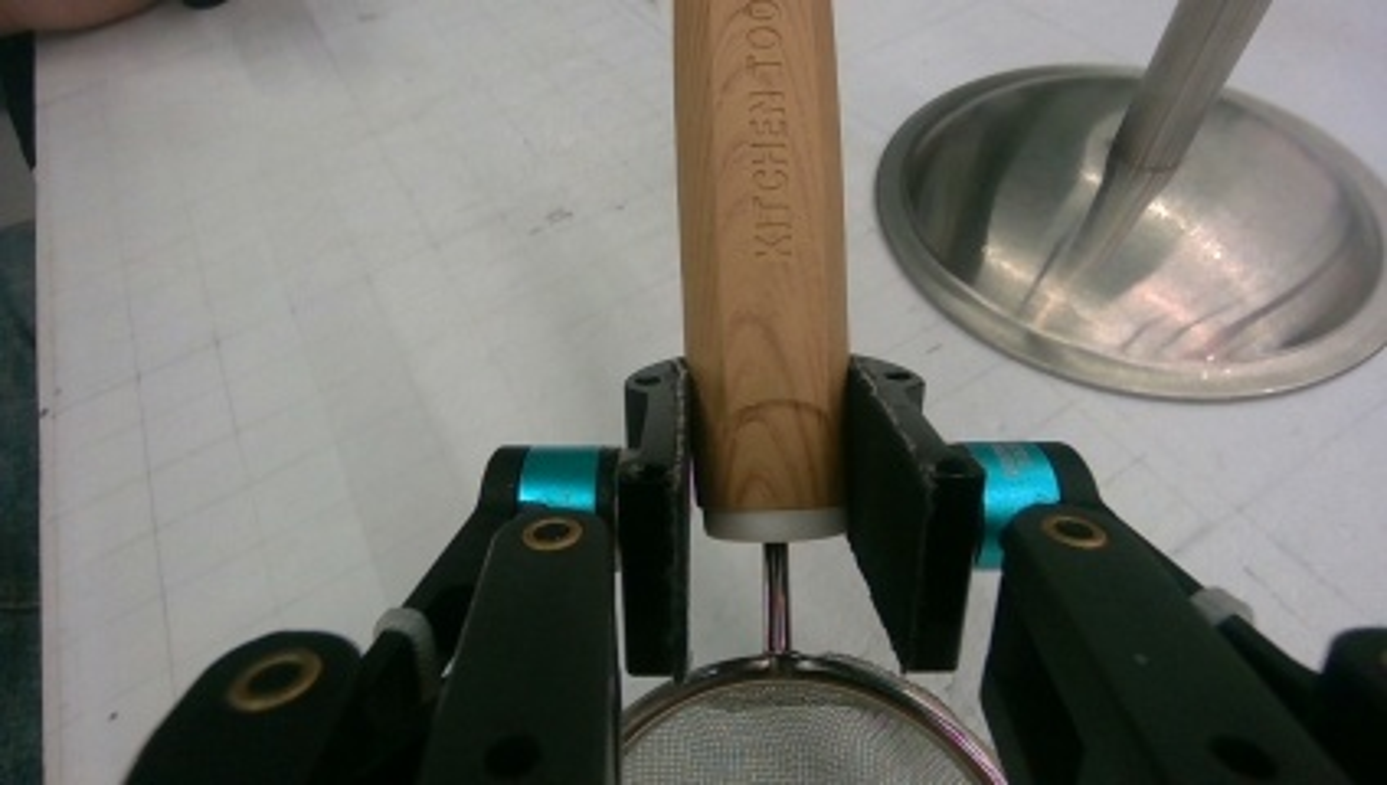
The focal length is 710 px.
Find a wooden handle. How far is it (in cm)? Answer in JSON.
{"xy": [754, 44], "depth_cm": 10.1}
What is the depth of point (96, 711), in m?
0.154
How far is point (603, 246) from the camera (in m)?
0.228
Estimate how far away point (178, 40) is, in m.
0.340
